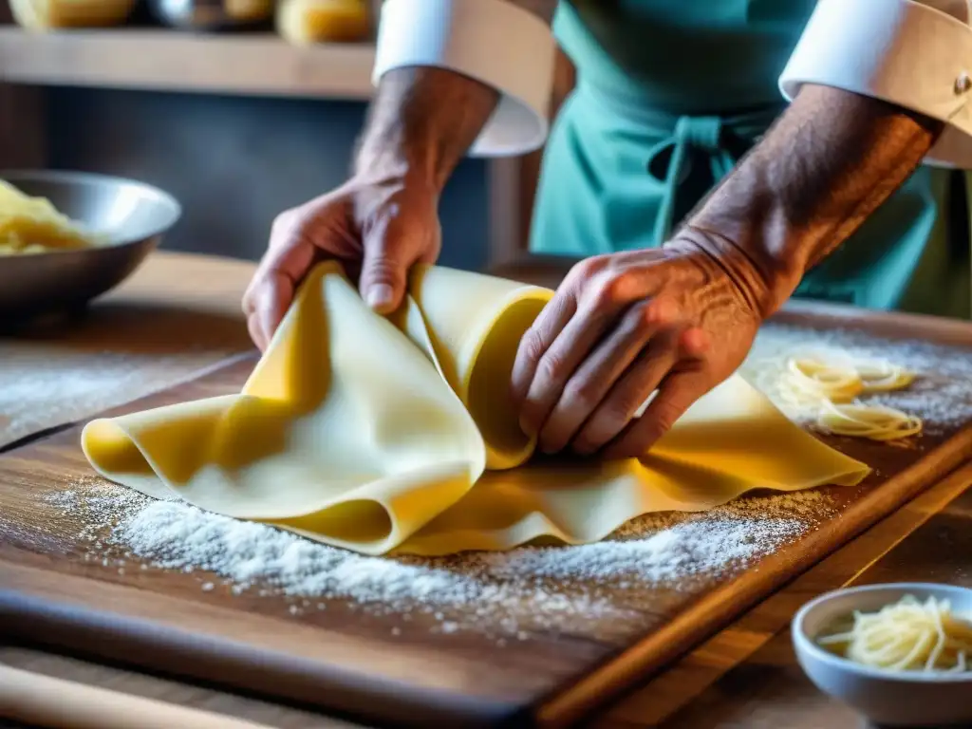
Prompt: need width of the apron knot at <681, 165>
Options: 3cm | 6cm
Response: 6cm

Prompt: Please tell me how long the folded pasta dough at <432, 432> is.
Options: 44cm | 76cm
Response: 44cm

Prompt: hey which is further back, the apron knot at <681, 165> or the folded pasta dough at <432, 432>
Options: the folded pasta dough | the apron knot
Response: the apron knot

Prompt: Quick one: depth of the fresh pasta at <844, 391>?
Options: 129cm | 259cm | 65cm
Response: 129cm

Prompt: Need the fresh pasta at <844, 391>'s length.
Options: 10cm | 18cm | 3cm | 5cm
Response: 10cm

